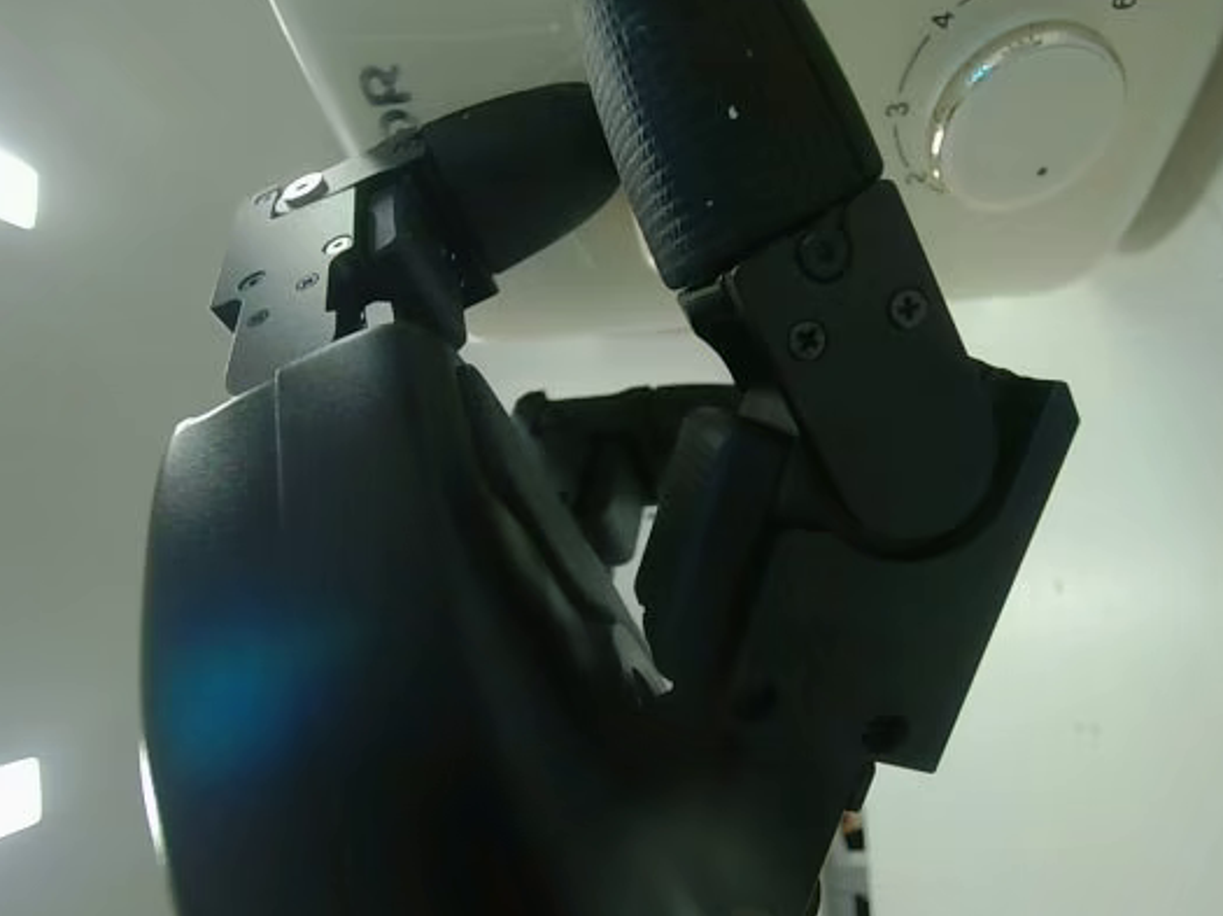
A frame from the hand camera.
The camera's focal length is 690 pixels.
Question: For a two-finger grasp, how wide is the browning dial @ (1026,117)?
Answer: Something like 2.9 cm.

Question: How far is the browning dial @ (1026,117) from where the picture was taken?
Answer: Its depth is about 11.3 cm.

